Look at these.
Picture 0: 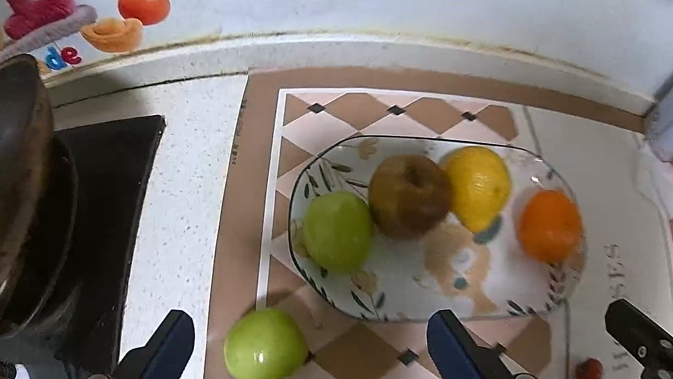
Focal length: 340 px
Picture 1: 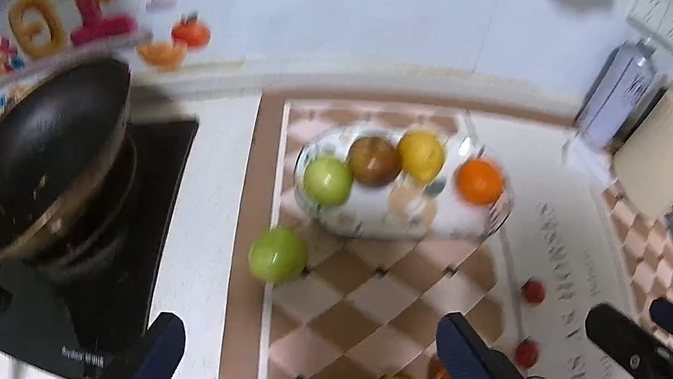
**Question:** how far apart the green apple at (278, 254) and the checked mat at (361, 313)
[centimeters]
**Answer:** 10.9

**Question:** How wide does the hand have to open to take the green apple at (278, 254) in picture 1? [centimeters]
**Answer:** 5.6

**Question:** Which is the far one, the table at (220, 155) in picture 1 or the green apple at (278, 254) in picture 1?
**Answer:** table

